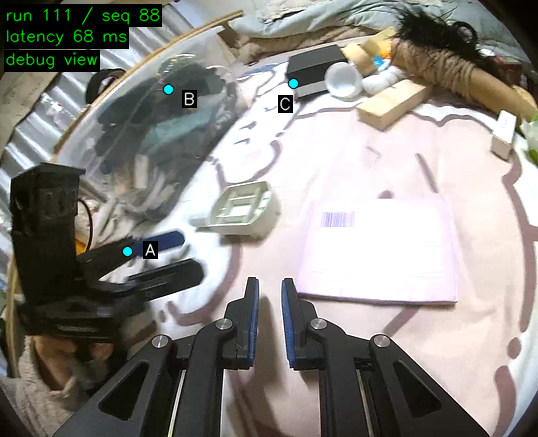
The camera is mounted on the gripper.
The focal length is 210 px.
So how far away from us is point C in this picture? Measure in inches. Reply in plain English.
About 10 inches from the camera.

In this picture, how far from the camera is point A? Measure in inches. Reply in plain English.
Close to 6 inches.

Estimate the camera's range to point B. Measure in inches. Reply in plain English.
About 9 inches from the camera.

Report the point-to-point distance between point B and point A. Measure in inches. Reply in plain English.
Somewhere around 10 inches.

